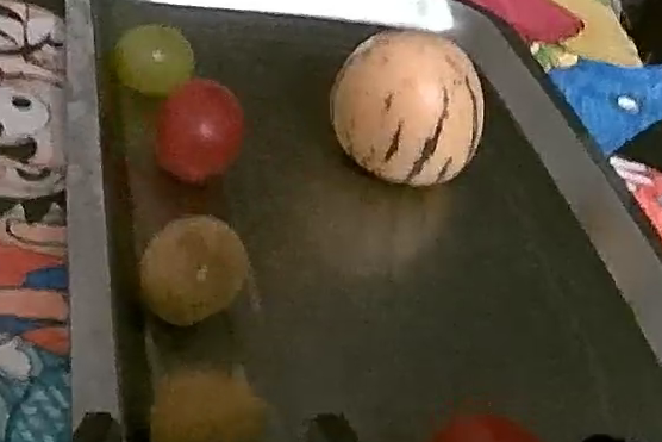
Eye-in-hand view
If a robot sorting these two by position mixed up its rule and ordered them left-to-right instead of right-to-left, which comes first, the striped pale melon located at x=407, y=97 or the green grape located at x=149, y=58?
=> The green grape
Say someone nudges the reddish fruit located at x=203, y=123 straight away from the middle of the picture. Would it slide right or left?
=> Left
